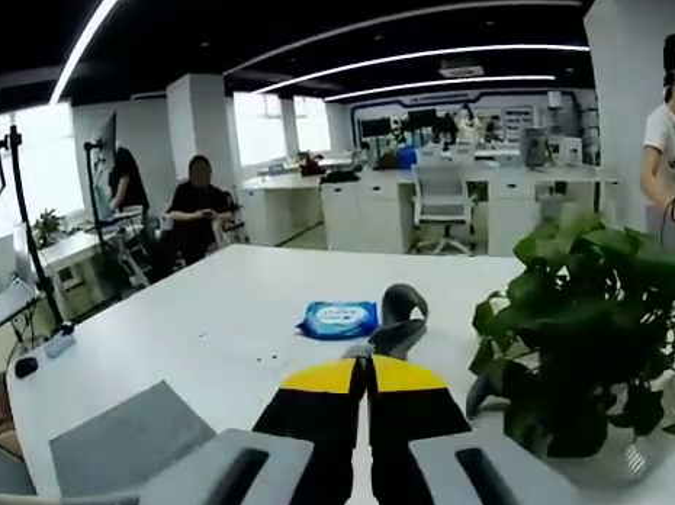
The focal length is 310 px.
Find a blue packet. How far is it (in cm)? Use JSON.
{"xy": [338, 321], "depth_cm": 64.3}
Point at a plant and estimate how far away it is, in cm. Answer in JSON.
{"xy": [594, 331], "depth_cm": 19.8}
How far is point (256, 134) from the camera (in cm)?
544.8
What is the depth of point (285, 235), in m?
3.859
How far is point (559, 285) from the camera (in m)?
0.265
